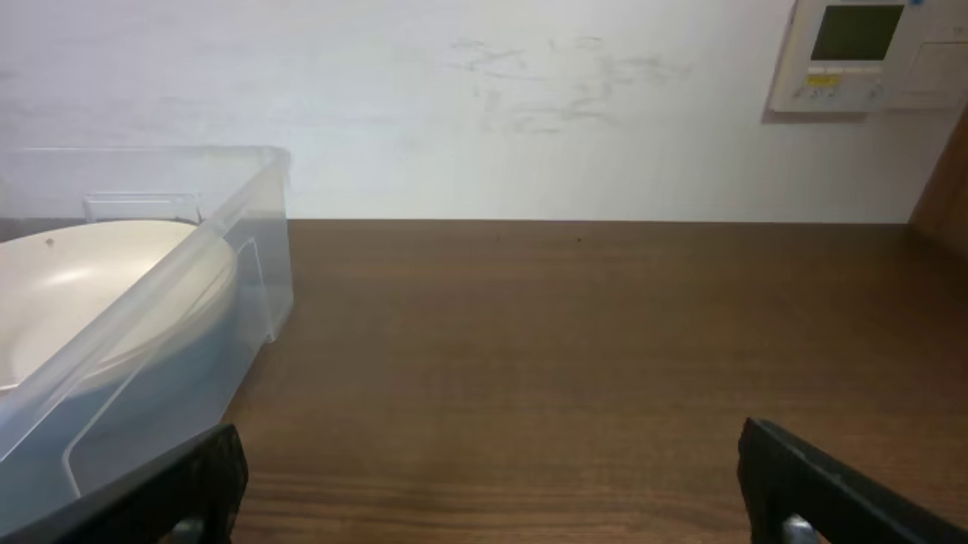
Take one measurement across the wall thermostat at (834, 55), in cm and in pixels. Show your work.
True span ≈ 14.3 cm
Edge pixels: (782, 55), (914, 55)
Span in pixels = 914 − 782 = 132 px
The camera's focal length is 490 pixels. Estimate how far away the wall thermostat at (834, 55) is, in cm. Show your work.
Depth = focal length × true span ÷ span in pixels = 490 × 14.3 ÷ 132 = 53.1 cm
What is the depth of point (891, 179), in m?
0.60
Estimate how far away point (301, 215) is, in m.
0.63
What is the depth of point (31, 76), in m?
0.55
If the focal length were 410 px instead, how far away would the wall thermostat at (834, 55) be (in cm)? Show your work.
Depth = focal length × true span ÷ span in pixels = 410 × 14.3 ÷ 132 = 44.4 cm
